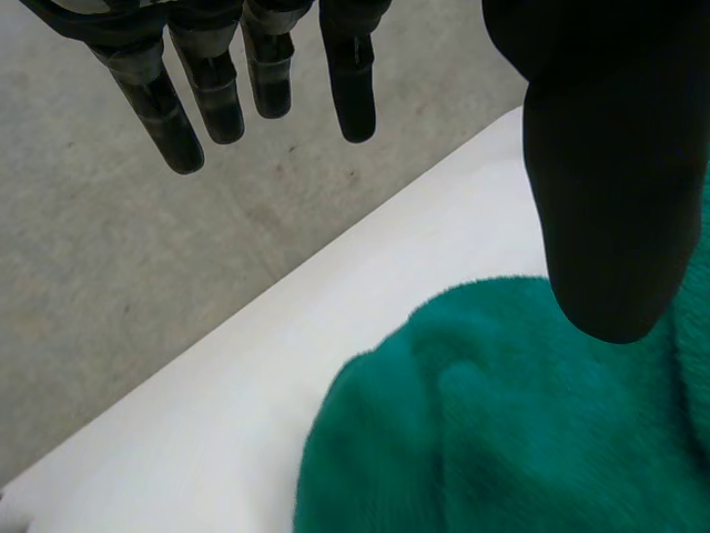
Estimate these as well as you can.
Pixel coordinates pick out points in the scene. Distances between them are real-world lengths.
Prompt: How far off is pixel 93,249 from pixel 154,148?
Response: 166mm

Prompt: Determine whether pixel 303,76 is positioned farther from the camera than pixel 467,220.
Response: yes

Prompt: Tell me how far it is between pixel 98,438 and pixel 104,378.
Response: 101mm

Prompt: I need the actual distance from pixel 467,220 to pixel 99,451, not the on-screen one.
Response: 527mm

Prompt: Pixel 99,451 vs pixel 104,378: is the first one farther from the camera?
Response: no

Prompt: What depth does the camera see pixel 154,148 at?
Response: 623mm

